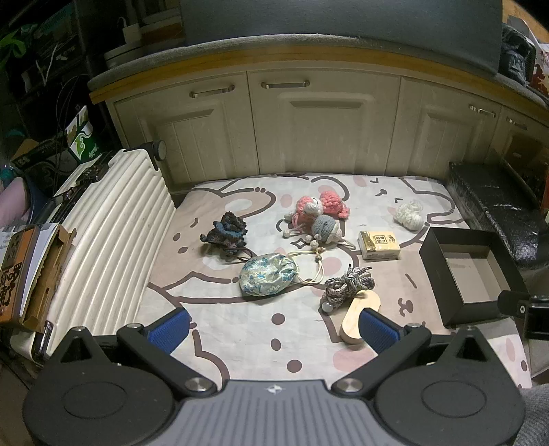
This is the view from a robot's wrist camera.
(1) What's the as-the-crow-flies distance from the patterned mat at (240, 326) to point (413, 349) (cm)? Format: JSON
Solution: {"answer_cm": 34.7}
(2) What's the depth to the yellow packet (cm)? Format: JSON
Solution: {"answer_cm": 45.6}
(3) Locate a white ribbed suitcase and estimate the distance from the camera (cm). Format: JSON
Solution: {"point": [113, 240], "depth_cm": 38.8}
